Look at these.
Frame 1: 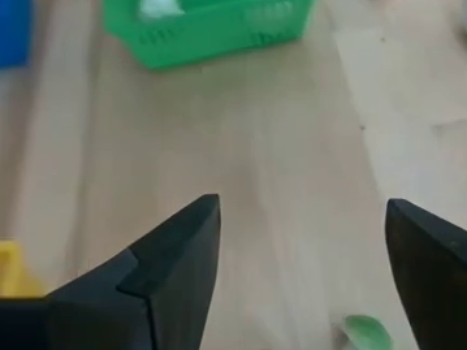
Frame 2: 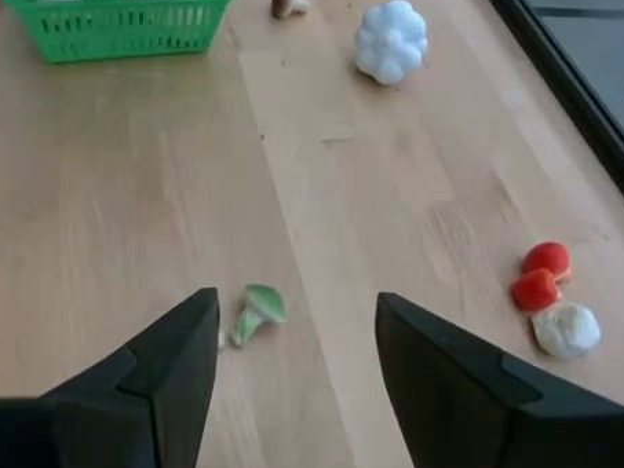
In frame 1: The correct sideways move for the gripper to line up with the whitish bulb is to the left.
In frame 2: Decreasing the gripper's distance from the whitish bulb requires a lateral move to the right.
